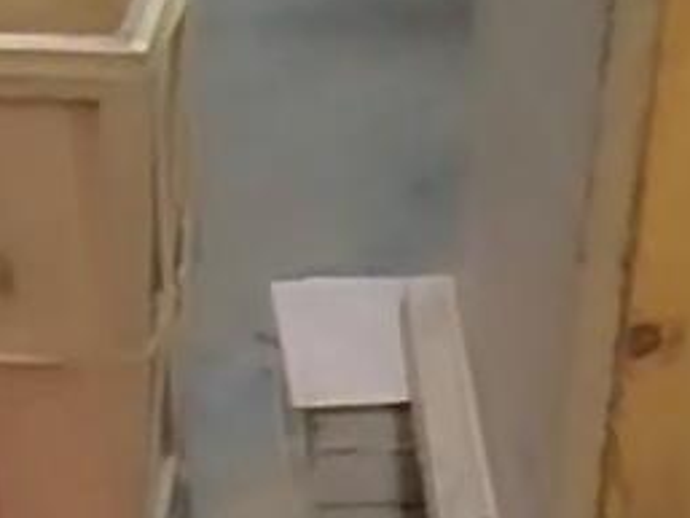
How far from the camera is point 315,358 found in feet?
3.69

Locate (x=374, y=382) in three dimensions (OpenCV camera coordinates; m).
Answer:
(0.021, 0.087, 1.082)

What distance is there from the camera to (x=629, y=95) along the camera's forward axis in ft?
1.60

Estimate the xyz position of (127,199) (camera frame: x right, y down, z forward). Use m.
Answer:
(-0.117, -0.032, 0.816)

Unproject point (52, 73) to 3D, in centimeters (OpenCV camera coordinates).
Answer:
(-14.8, -9.4, 76.2)

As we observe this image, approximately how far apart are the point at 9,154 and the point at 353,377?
0.38 metres

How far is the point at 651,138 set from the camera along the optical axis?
0.49 m

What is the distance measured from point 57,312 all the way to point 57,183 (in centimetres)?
7.8

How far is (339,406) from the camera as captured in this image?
1.08 metres

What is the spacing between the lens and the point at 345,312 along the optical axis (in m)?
1.15

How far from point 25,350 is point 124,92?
0.17m

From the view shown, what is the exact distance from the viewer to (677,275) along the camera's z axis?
1.717 feet

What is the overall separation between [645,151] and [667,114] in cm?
1.5

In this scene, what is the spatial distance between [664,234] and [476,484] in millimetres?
264

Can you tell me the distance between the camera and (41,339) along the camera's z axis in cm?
84.5

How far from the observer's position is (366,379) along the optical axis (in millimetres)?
1086

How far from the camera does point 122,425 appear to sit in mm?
885
